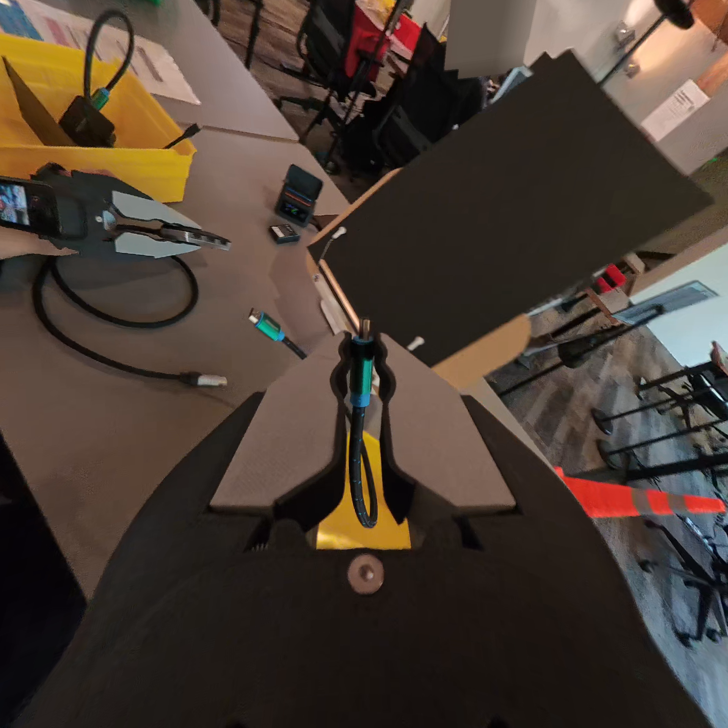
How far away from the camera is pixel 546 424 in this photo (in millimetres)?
2260

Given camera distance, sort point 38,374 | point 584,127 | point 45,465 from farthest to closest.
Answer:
point 584,127, point 38,374, point 45,465

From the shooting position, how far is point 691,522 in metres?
2.582

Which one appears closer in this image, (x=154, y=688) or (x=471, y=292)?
(x=154, y=688)

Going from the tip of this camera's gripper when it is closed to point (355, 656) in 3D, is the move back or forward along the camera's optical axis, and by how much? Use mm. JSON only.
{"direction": "back", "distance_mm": 111}

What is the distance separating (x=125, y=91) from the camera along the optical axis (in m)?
0.509

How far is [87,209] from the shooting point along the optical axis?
1.100 ft

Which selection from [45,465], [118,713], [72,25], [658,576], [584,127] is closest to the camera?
[118,713]

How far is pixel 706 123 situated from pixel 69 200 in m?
7.518

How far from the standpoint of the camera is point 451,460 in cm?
7.4

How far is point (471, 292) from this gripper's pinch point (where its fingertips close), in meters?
0.328

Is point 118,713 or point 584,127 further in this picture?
point 584,127

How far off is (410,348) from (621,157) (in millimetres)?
362

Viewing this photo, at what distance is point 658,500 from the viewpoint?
4.634ft

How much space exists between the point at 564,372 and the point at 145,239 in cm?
328.0

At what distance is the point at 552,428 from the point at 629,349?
3126 mm

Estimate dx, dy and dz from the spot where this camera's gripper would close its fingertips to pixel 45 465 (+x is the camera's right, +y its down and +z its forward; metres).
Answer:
(-0.319, 0.116, 0.154)

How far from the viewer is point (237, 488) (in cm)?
6.7

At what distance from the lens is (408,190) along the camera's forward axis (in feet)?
1.531

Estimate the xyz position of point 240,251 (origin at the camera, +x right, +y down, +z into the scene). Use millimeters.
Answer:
(-230, -209, 567)

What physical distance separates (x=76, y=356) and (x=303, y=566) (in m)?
0.458

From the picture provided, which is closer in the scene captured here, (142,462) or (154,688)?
(154,688)

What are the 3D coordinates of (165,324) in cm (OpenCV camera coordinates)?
(-27.8, -5.6, 42.8)

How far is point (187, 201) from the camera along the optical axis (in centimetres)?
55.9

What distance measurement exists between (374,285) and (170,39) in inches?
36.40

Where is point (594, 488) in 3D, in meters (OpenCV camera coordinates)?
(1.217, 0.659, 1.611)

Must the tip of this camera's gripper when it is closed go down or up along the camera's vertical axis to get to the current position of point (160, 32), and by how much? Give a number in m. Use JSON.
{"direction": "up", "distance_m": 0.828}
